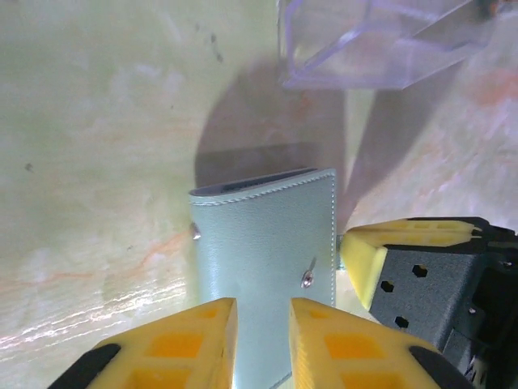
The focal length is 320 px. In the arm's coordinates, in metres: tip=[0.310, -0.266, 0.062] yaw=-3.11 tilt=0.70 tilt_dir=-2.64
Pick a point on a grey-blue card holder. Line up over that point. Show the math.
Grey-blue card holder: pixel (267, 235)
Spot straight below the gripper: (201, 250)
Offset right in the picture ≈ 0.029 m
Offset up in the picture ≈ 0.002 m
Picture right, in the arm's axes = (cos(yaw), sin(yaw)) = (cos(-3.11), sin(-3.11)) = (-1.000, -0.032)
Picture up, in the arm's axes = (-sin(yaw), cos(yaw)) = (0.032, -1.000)
Move = offset right × picture right + offset up × picture up = 0.029 × (-1.000, -0.032) + 0.002 × (0.032, -1.000) = (-0.029, -0.003) m
Goal = tip + move = (0.310, -0.266) + (-0.029, -0.003) = (0.281, -0.269) m
Distance to move = √((-0.029)² + (-0.003)²) = 0.029 m
Lined up already (within 0.02 m)? 0.029 ≥ 0.02, so no
